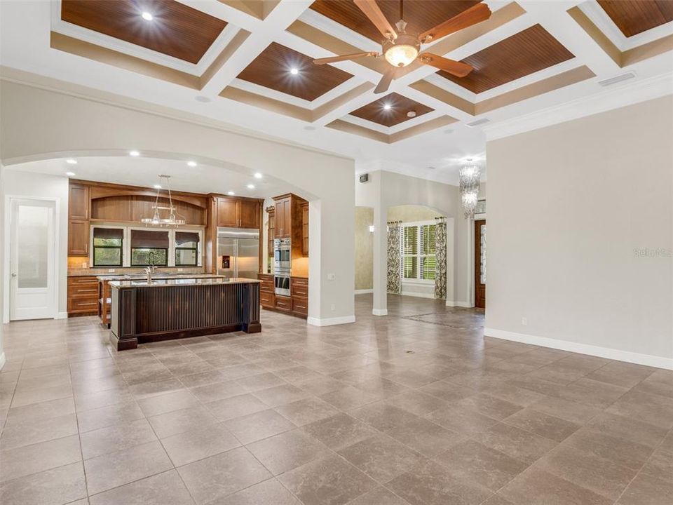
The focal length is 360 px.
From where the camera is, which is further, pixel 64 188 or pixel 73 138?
pixel 64 188

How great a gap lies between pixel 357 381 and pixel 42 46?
488 centimetres

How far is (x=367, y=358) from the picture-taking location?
16.1 feet

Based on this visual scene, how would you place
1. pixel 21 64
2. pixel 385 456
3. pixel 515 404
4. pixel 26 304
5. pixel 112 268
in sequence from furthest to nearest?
pixel 112 268 > pixel 26 304 > pixel 21 64 > pixel 515 404 > pixel 385 456

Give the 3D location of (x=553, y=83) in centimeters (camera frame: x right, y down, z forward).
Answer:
(293, -229, 485)

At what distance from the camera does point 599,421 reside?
10.0ft

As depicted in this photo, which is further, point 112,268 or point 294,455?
point 112,268

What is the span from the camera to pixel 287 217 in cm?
878

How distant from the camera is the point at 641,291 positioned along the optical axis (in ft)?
15.2

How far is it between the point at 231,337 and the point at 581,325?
550 centimetres

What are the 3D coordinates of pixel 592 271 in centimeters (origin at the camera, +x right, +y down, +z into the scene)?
(363, 27, 508)

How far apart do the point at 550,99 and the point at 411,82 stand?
219 cm

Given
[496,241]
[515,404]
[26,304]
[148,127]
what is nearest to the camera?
[515,404]

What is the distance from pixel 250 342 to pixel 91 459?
3417 millimetres

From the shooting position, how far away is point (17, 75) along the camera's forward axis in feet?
13.5

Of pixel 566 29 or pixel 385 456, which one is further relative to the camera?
pixel 566 29

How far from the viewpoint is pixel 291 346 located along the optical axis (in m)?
5.55

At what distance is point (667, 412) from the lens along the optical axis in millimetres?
3220

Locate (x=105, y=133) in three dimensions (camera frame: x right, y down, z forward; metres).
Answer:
(-3.04, -1.56, 4.71)

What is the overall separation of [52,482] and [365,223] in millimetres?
12235

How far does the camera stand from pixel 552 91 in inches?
194

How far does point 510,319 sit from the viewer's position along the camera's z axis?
19.7ft

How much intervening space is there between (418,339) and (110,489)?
4.77m
